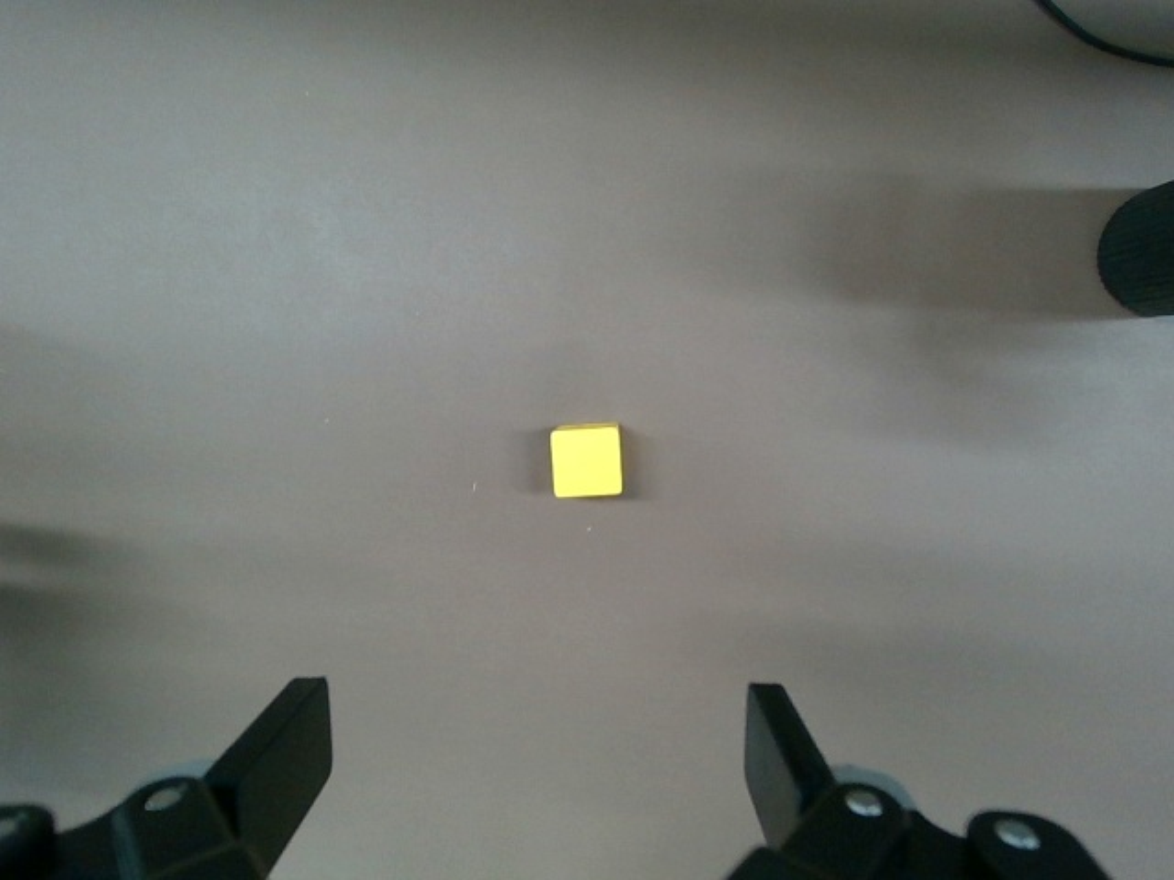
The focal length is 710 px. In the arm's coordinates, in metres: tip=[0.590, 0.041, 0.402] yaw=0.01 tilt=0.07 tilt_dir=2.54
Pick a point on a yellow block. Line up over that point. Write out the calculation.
Yellow block: pixel (584, 450)
Going straight down, the gripper lands at: (600, 487)
Gap right in the picture ≈ -0.011 m
Gap up in the picture ≈ 0.028 m
Picture right, in the arm's axes = (cos(yaw), sin(yaw)) = (cos(0.01), sin(0.01)) = (1.000, 0.010)
Picture up, in the arm's axes = (-sin(yaw), cos(yaw)) = (-0.010, 1.000)
Move = gap right * picture right + gap up * picture up = -0.011 * (1.000, 0.010) + 0.028 * (-0.010, 1.000) = (-0.011, 0.028) m
New position = tip + move = (0.590, 0.041) + (-0.011, 0.028) = (0.579, 0.069) m
Distance to move = sqrt((-0.011)^2 + 0.028^2) = 0.030 m
Lined up before moving (within 0.02 m)? 0.030 >= 0.02, so no
